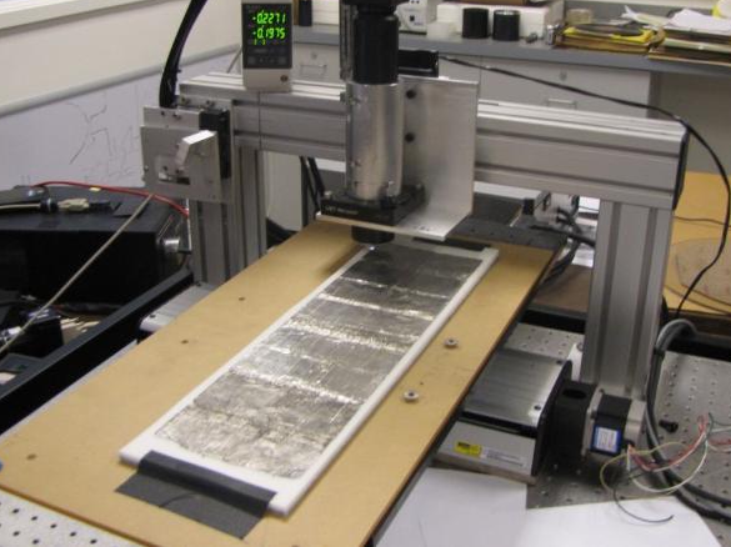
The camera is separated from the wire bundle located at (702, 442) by 1.69 meters.
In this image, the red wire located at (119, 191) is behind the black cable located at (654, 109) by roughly 0.41 meters.
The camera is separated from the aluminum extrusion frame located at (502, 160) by 1.73 meters.
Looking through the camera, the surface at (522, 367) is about 1.72 meters away.
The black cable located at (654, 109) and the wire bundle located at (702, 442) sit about 0.51 meters from each other.
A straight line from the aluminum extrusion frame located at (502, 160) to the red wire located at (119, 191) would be 0.85 meters long.
